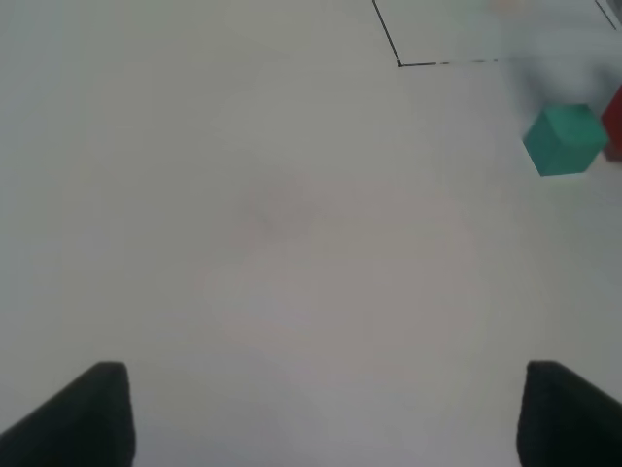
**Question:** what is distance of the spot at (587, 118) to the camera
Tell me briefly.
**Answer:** Somewhere near 46.8 cm.

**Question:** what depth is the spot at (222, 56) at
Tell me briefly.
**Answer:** Its depth is about 52.5 cm.

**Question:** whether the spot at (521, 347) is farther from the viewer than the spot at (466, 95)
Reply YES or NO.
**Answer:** NO

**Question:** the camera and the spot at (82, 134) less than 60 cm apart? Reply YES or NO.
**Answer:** YES

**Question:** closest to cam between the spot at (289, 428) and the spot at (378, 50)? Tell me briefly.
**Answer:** That's the spot at (289, 428).

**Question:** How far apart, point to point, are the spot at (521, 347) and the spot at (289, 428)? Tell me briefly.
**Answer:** About 16.1 cm, straight-line.

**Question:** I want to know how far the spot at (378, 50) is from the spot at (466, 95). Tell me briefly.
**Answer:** Around 9.4 cm.

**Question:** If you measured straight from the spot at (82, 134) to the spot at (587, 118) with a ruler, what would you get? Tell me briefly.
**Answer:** Looks like 39.4 cm.

